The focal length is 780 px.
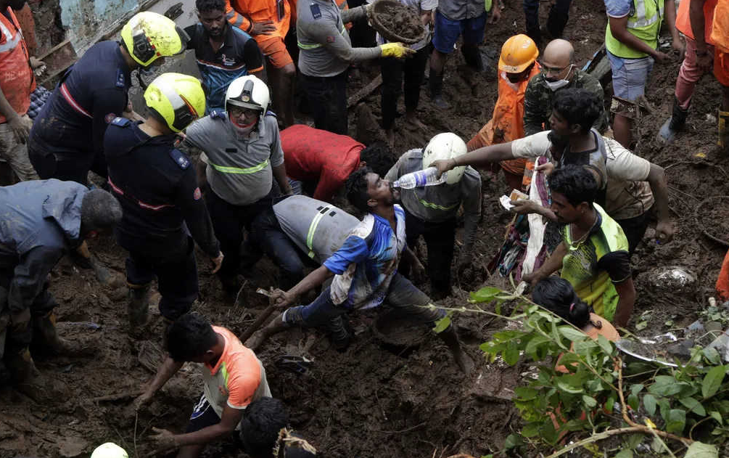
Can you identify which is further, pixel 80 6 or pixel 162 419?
pixel 80 6

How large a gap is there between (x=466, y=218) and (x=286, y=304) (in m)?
1.96

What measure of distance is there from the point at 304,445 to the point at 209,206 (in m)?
3.36

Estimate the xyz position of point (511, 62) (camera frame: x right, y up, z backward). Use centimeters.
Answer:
(118, 134, -625)

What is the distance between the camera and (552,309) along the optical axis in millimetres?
3894

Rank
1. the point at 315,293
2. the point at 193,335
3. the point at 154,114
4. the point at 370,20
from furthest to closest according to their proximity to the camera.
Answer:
the point at 370,20 → the point at 315,293 → the point at 154,114 → the point at 193,335

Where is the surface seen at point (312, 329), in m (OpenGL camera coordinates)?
(-0.42, -0.80, -6.24)

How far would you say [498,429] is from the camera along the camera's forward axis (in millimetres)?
4775

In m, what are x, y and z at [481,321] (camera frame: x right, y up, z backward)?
(0.89, -0.71, -5.95)

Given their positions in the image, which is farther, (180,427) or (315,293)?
(315,293)

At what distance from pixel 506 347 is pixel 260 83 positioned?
3047 mm

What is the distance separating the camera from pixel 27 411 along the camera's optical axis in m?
5.14

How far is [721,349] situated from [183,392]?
3.47m

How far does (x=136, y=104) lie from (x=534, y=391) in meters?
5.63

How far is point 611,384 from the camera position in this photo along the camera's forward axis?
337 cm

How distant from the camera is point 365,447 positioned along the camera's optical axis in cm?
538

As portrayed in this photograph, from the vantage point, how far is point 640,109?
25.1ft

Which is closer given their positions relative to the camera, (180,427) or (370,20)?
(180,427)

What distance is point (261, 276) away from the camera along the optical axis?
271 inches

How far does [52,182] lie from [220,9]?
2.61m

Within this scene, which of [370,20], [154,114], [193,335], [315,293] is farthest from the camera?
[370,20]

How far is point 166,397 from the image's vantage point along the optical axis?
5351mm

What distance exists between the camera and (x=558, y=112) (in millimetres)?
4770
